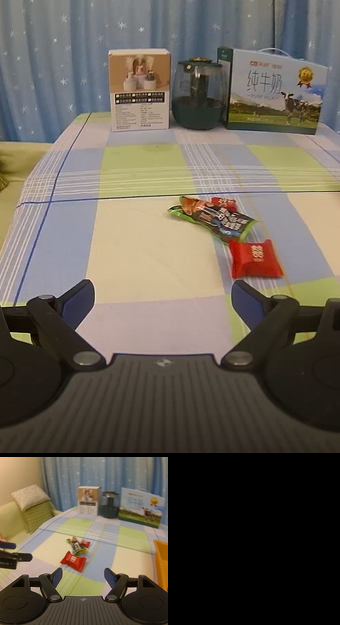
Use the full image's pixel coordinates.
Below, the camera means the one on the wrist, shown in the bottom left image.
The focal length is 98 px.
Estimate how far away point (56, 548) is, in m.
0.36
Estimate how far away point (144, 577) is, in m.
0.08
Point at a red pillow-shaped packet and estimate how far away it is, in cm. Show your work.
Pixel: (73, 561)
Opposite edges: (64, 556), (83, 565)
Size in the image = sqrt((83 - 64)**2 + (565 - 556)**2) = 21 px
Actual size ~ 6.4 cm
Depth = focal length * actual size / size in the image = 98 * 6.4 / 21 = 29.9 cm
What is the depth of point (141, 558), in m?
0.30
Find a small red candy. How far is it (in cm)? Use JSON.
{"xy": [85, 543], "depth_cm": 35.8}
